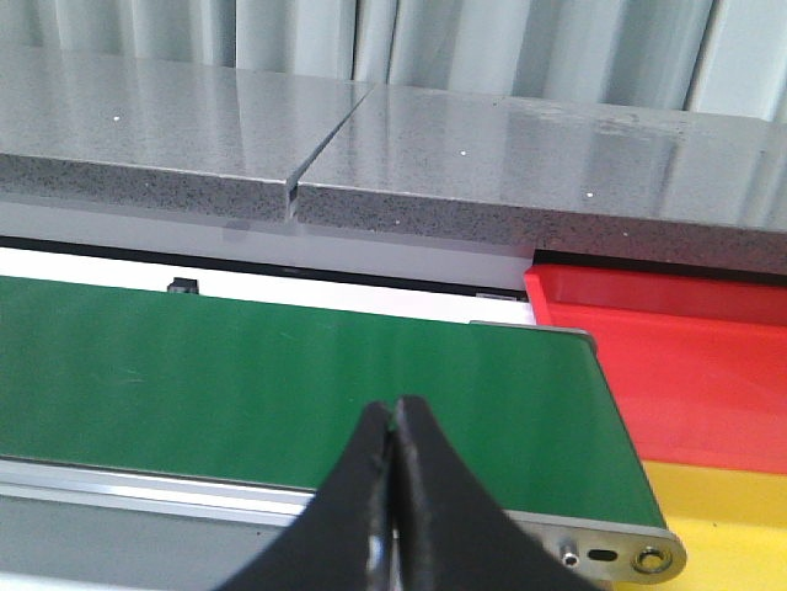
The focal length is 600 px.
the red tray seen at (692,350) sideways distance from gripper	Right 24.3 centimeters.
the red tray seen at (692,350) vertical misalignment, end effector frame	Down 15.2 centimeters.
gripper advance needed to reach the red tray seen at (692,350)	33.8 centimeters.
